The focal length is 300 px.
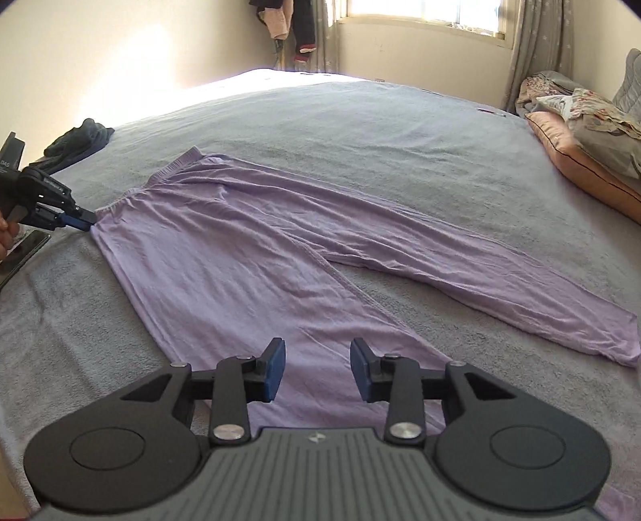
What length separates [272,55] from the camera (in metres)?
2.295

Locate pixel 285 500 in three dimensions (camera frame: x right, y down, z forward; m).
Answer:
(-0.006, 0.039, 0.037)

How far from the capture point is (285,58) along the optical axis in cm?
226.5

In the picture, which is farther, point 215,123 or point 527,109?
point 527,109

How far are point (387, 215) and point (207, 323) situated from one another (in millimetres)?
238

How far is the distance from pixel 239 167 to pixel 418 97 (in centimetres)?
95.9

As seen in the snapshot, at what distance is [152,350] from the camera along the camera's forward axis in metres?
0.210

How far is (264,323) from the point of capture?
23.1 centimetres

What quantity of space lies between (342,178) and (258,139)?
24.1cm

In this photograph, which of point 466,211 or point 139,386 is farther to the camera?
point 466,211

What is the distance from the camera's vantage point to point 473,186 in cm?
42.8

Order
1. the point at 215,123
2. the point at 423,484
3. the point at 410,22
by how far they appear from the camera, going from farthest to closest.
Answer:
the point at 410,22
the point at 215,123
the point at 423,484

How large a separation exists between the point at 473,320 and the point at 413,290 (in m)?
0.063

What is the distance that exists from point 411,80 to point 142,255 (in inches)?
98.91

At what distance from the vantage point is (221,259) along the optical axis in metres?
0.290

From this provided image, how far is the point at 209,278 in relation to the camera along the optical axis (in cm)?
27.0

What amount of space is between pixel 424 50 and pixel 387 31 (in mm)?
348

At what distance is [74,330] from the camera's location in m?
0.213

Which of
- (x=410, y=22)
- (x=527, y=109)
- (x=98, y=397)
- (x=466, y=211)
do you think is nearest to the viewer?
(x=98, y=397)

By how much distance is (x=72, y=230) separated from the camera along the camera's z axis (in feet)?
1.139

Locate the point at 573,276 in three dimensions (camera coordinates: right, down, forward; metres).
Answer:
(0.313, 0.015, 0.273)

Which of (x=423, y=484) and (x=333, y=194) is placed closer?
(x=423, y=484)

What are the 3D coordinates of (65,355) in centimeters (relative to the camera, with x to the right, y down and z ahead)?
(-23.6, 8.5, 19.2)
